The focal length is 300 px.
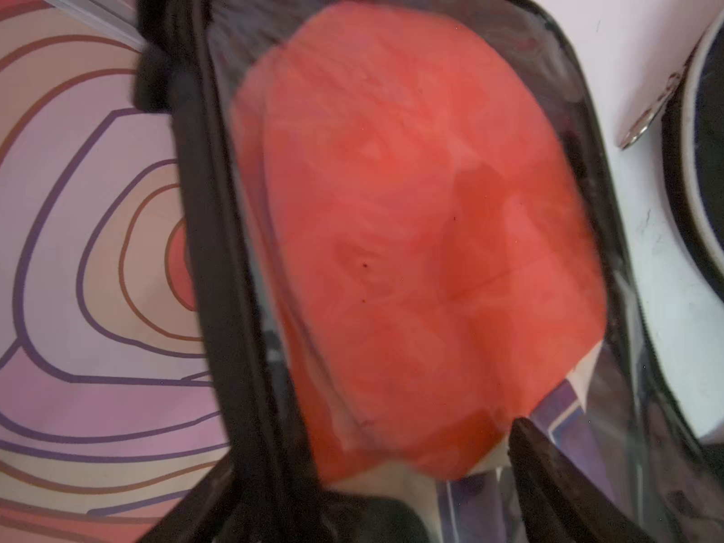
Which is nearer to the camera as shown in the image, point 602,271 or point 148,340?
point 602,271

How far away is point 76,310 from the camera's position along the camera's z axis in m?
0.223

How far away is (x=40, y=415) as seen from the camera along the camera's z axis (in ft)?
0.675

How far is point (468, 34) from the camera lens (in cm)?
13.7

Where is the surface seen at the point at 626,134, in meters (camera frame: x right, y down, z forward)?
(0.133, -0.064, 0.139)

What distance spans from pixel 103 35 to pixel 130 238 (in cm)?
14.2

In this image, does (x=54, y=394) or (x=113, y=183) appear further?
(x=113, y=183)

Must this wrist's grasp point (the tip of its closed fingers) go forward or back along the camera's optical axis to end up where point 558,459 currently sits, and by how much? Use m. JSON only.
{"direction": "back", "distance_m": 0.019}

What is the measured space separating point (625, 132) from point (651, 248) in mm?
56

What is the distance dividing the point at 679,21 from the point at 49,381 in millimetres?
395

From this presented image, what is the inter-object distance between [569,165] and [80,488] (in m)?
0.345

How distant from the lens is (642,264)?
13.9 centimetres

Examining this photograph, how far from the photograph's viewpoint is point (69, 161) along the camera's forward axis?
8.81 inches

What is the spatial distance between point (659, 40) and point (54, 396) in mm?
388

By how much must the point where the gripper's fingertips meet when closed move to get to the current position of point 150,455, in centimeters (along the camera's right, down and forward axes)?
(-17.3, 8.6, 16.1)

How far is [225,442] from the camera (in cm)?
31.4

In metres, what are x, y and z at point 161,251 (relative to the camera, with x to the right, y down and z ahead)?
(-0.166, -0.016, 0.272)

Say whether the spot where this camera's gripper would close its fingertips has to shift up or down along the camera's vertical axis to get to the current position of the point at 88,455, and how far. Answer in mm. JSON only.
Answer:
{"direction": "down", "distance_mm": 67}

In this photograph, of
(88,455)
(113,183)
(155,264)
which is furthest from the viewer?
(155,264)

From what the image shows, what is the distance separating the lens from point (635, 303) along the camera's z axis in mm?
139

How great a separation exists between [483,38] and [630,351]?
6.17 inches

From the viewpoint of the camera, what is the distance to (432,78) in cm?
13.0

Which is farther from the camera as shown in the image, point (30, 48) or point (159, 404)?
point (159, 404)

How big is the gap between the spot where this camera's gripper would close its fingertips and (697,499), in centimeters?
14.3

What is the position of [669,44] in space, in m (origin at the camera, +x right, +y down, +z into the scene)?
(0.147, -0.102, 0.130)

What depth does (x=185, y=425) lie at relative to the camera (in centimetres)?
28.1

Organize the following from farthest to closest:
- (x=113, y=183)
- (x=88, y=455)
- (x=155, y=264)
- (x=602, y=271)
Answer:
(x=155, y=264) → (x=113, y=183) → (x=88, y=455) → (x=602, y=271)
